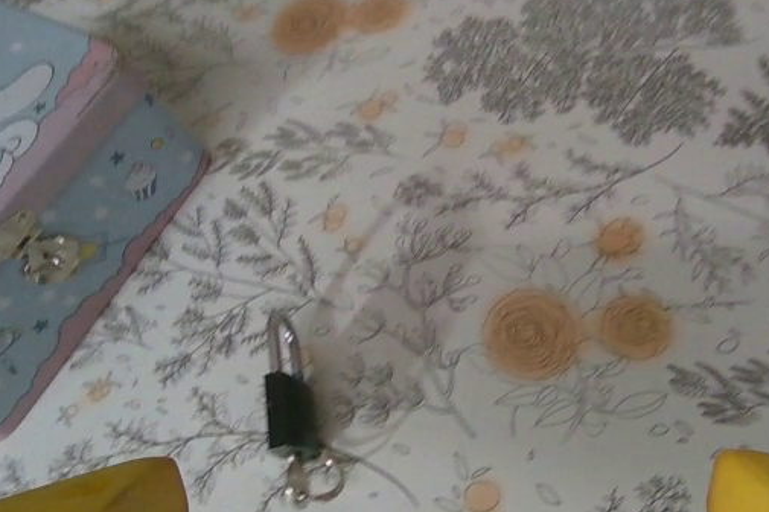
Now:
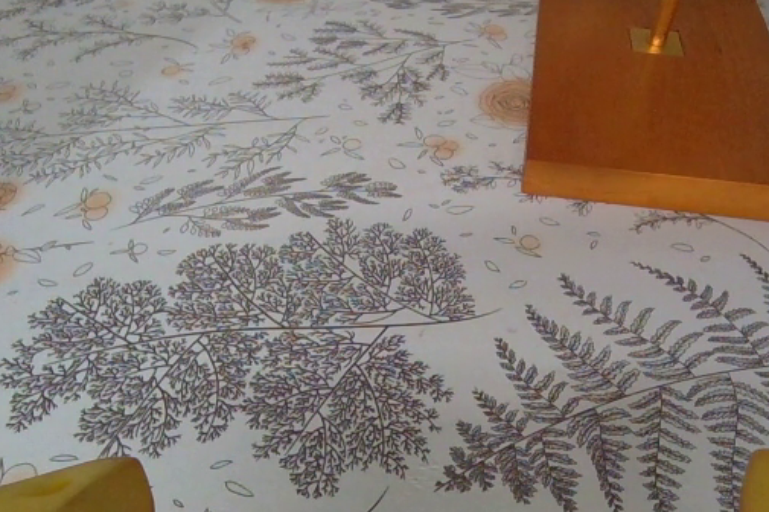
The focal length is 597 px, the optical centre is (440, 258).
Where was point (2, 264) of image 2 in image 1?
[403, 8]
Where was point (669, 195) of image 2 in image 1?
out of view
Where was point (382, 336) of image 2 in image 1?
[674, 54]
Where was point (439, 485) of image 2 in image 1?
[714, 144]
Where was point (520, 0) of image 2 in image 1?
out of view
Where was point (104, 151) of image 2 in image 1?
out of view
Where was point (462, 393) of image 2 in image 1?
[732, 91]
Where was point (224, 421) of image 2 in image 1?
[571, 103]
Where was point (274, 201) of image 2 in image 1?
out of view
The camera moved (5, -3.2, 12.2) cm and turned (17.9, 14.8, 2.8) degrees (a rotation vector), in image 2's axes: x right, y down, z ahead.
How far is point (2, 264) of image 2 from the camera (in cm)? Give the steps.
Same point in image 1: (403, 8)
Lens distortion: small
Corrected for the turn = (403, 8) rotated by (-17.9, -14.8, -2.8) degrees = (242, 207)
Disparity in x = 242 − 2 = 240 px
Pixels from centre = 242 − 440 = -198 px
Depth = (focal length × move right − pixels from centre × move ahead) / disparity = (597 × 5 − (-198) × 12.2) / 240 = (2985 − (-2415.6)) / 240 = 5400.6 / 240 = 22.5 cm
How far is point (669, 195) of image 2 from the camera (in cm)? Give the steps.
Same point in image 1: out of view, so can't triangulate
Depth ≈ 23.9 cm
